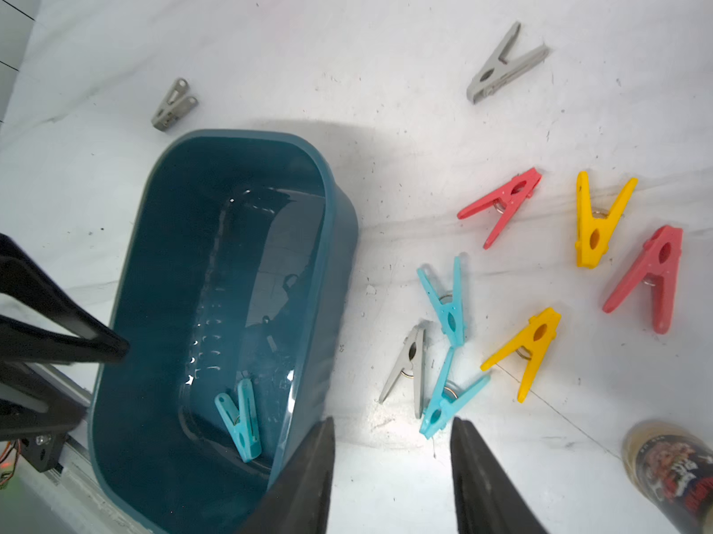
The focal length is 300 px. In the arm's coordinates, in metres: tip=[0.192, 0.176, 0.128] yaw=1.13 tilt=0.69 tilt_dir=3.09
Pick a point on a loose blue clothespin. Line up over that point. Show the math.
Loose blue clothespin: pixel (443, 406)
Going straight down, the gripper lands at: (446, 378)
Gap right in the picture: about -0.002 m
Gap up in the picture: about -0.017 m
Picture right, in the arm's axes = (cos(yaw), sin(yaw)) = (cos(1.13), sin(1.13)) = (0.427, 0.904)
Picture up, in the arm's axes = (-sin(yaw), cos(yaw)) = (-0.904, 0.427)
Move = gap right * picture right + gap up * picture up = -0.002 * (0.427, 0.904) + (-0.017) * (-0.904, 0.427) = (0.015, -0.009) m
Goal = tip + move = (0.192, 0.176) + (0.015, -0.009) = (0.207, 0.167) m
Distance to move = sqrt(0.015^2 + (-0.009)^2) = 0.017 m
Lined up already (within 0.02 m)? 0.017 < 0.02, so yes
